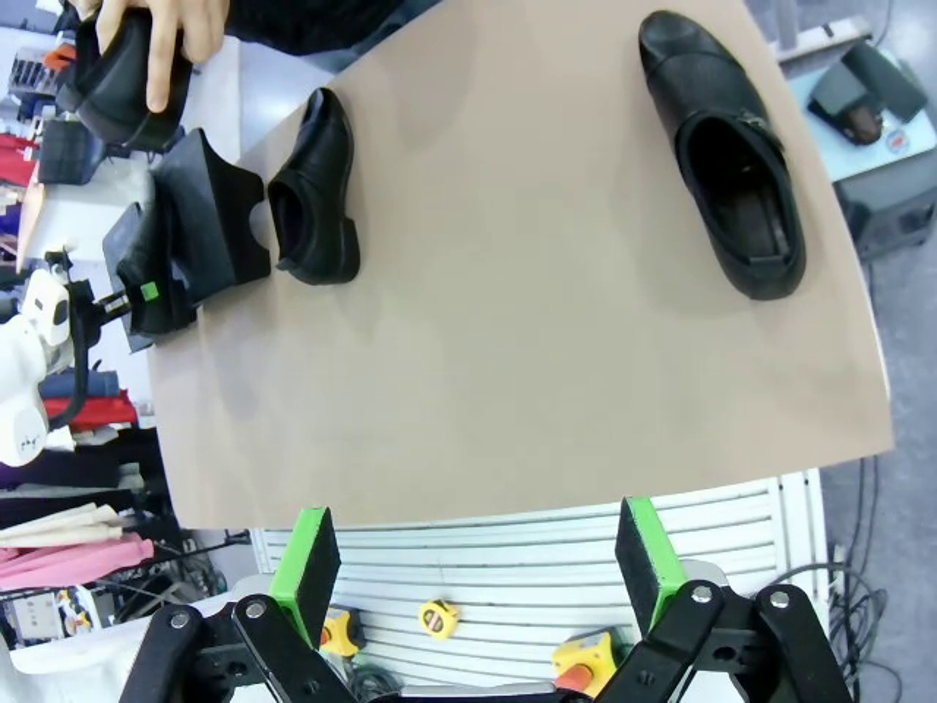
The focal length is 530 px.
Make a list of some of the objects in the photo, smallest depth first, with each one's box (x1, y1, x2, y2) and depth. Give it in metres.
black leather shoe: [638, 10, 805, 300], 0.353 m
black leather shoe: [268, 88, 360, 284], 0.572 m
yellow tape measure: [419, 599, 458, 639], 0.737 m
pink cloth: [0, 535, 154, 590], 1.350 m
red cloth: [44, 391, 138, 432], 1.561 m

